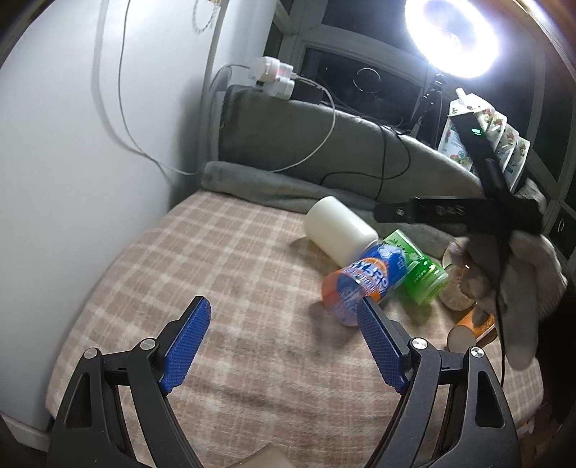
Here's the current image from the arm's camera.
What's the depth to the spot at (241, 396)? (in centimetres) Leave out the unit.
14.9
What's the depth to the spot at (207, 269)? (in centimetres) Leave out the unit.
25.3
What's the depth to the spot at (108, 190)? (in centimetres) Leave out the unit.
22.4
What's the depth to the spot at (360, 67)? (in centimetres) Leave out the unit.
80.8
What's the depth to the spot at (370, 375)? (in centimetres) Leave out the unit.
18.4
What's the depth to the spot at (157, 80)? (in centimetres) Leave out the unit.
22.4
